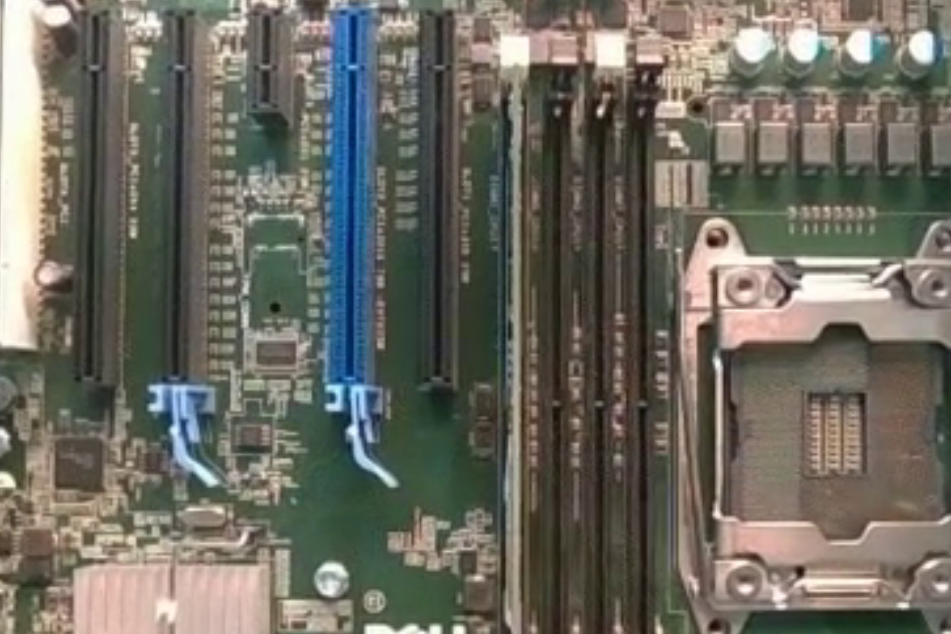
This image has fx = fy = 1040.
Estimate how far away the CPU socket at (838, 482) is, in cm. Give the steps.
Physical span ≈ 8.5 cm
Edges: (838, 258), (838, 609)
Apparent span = 609 − 258 = 351 px
Distance = focal length × physical span ÷ apparent span = 1040 × 8.5 ÷ 351 = 25.2 cm
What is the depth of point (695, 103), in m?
0.25
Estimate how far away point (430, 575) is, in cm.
25.0
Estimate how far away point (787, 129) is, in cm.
25.0
